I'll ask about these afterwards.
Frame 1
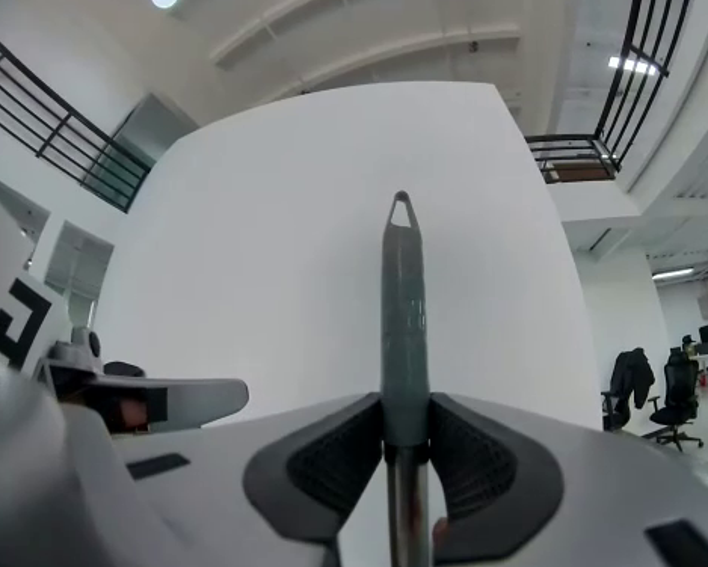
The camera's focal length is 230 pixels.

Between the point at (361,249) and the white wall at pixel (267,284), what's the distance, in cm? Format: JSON {"result_cm": 25.7}
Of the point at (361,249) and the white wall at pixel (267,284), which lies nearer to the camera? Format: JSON {"result": "point at (361,249)"}
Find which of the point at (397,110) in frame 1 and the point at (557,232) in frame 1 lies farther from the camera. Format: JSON {"result": "point at (397,110) in frame 1"}
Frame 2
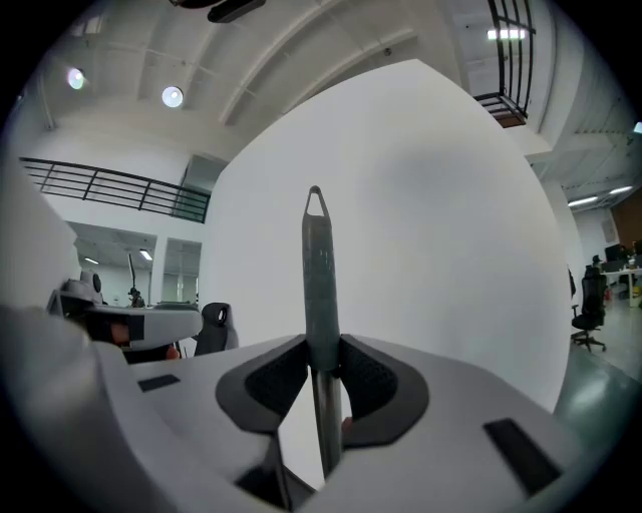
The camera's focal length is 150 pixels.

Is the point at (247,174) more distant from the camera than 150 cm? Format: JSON {"result": false}
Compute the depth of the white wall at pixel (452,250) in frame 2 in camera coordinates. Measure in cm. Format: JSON {"result_cm": 22.2}
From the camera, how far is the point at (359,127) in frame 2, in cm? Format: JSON {"result_cm": 38.5}
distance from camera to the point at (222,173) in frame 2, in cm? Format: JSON {"result_cm": 226.1}
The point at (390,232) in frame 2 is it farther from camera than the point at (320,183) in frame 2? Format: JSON {"result": false}
